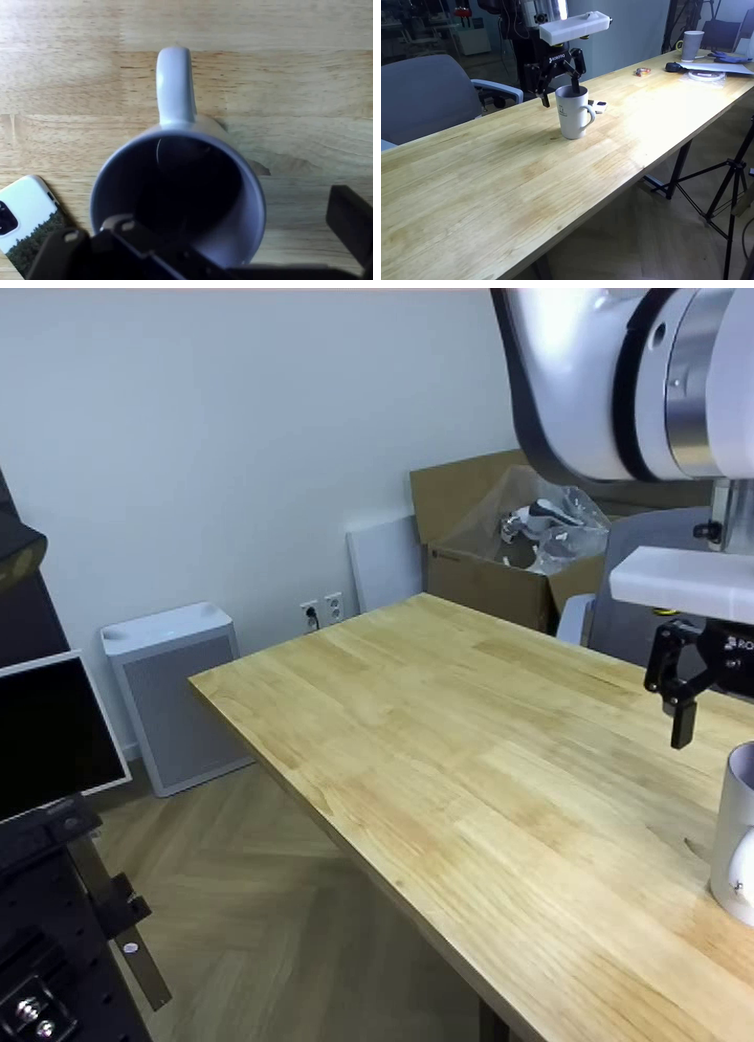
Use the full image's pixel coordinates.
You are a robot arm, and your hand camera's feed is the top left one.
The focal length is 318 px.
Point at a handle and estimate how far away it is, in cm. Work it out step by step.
Pixel: (173, 84)
Opposite edges: (156, 87), (192, 83)
Size in the image = √((192 - 156)² + (87 - 83)²) = 36 px
True size ≈ 1.9 cm
Depth = focal length · true size / size in the image = 318 · 1.9 / 36 = 16.8 cm
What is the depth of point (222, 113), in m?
0.263
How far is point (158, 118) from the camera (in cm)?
26.8
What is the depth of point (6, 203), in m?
0.290
